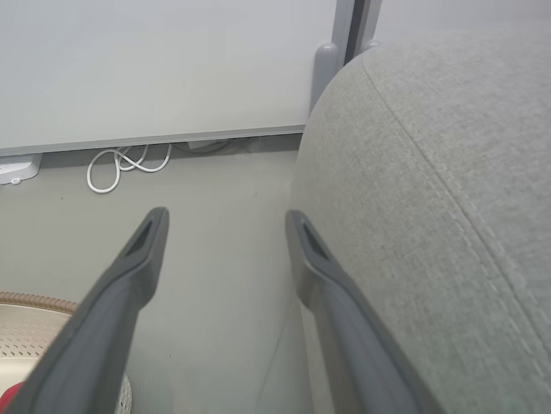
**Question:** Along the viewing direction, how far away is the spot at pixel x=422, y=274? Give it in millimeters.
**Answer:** approx. 135 millimeters

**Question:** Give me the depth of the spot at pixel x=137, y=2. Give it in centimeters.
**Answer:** approx. 43.5 centimeters

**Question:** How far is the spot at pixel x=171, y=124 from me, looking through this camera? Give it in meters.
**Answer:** approx. 0.603 meters

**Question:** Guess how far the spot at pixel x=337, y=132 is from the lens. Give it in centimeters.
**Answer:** approx. 23.3 centimeters

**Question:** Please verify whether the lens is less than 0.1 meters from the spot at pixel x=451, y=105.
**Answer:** no

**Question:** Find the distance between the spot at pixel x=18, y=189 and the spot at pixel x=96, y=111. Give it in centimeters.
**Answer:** approx. 28.2 centimeters

